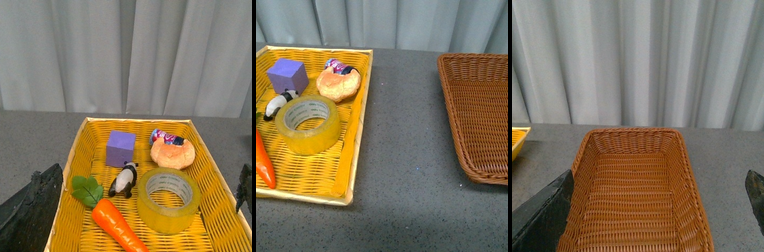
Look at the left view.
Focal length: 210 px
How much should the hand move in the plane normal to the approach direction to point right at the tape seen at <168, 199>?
6.8cm right; 26.5cm down
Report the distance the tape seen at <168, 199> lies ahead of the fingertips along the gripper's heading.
22.3cm
